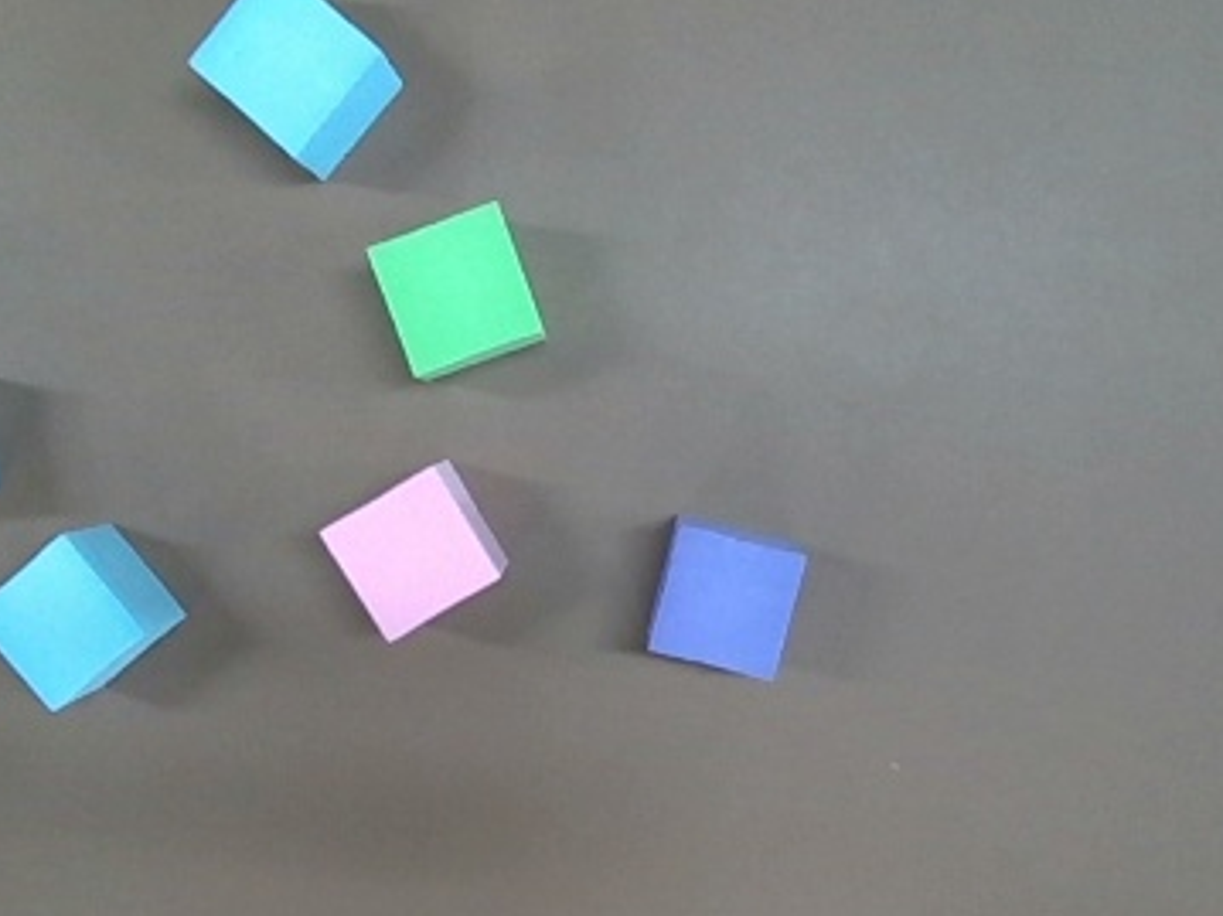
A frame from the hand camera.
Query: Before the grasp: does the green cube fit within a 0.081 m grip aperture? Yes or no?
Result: Yes
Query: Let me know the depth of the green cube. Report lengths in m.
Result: About 0.58 m.
